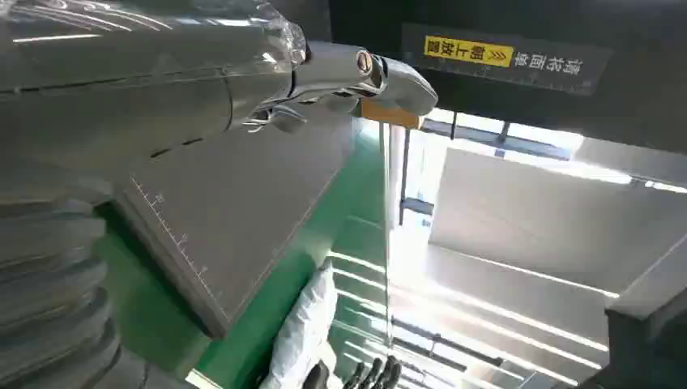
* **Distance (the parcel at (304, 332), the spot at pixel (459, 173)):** 2468 mm.
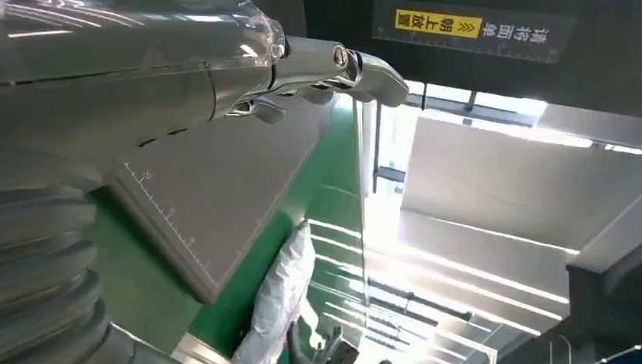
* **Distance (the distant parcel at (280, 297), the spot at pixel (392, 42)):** 423 mm.
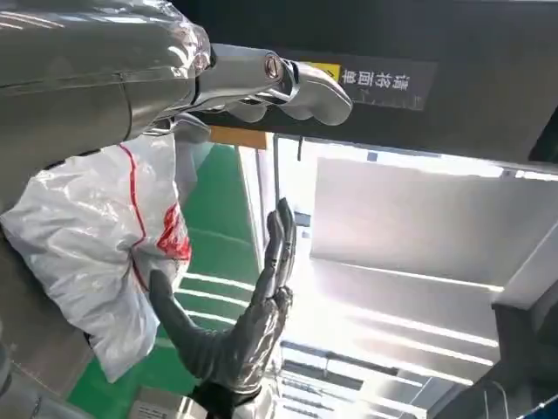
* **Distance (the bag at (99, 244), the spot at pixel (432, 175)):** 2603 mm.
